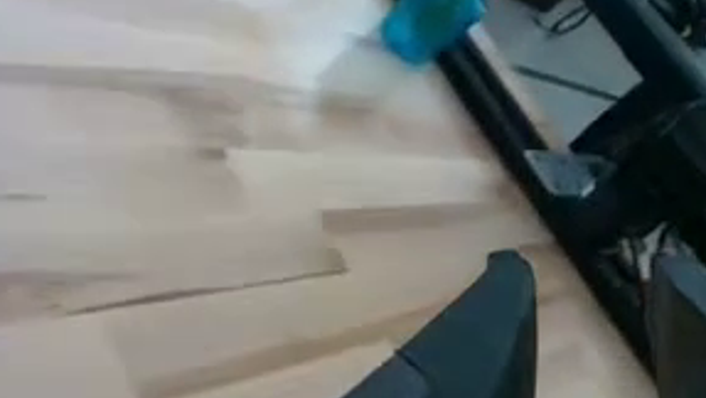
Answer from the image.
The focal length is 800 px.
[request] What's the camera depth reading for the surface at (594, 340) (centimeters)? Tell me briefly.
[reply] It's roughly 61.3 cm from the lens.
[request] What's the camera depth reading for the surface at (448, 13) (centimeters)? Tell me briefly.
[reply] It's roughly 68.9 cm from the lens.
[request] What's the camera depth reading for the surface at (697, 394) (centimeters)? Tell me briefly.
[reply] It's roughly 8.2 cm from the lens.
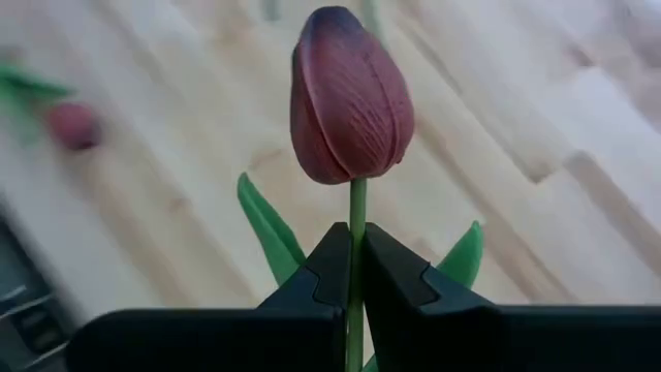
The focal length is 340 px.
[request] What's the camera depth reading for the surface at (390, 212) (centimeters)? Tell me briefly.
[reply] It's roughly 25.8 cm from the lens.
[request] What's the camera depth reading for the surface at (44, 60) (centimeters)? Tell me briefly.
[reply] It's roughly 29.5 cm from the lens.
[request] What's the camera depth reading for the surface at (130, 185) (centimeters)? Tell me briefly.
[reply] It's roughly 28.4 cm from the lens.
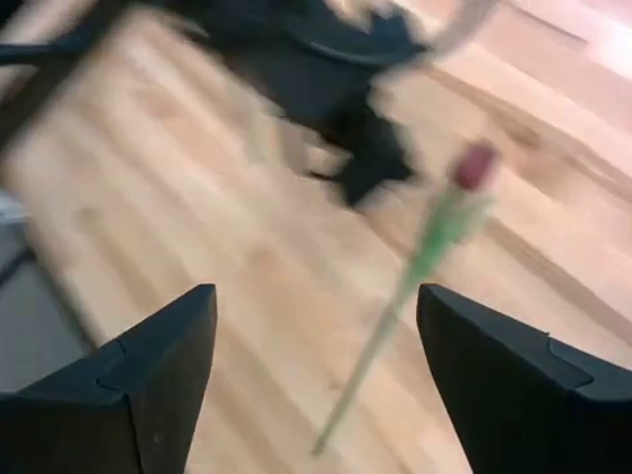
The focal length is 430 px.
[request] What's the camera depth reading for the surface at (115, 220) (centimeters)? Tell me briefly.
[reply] It's roughly 54.3 cm from the lens.
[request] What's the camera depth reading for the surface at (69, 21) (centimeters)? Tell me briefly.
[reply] It's roughly 62.5 cm from the lens.
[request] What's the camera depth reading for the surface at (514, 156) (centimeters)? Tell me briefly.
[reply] It's roughly 42.6 cm from the lens.
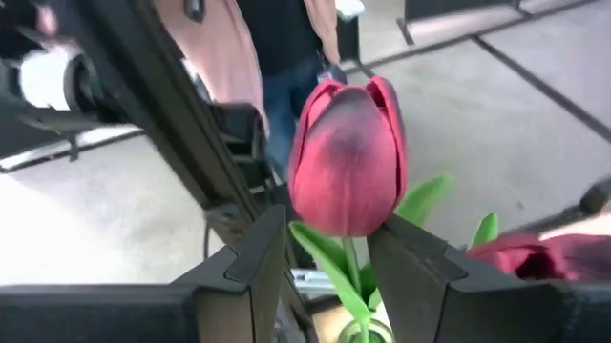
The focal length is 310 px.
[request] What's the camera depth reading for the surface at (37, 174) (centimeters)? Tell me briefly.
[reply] It's roughly 215.0 cm from the lens.
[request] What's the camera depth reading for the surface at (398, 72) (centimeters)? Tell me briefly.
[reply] It's roughly 209.1 cm from the lens.
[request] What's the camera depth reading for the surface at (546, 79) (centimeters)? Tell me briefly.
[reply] It's roughly 180.7 cm from the lens.
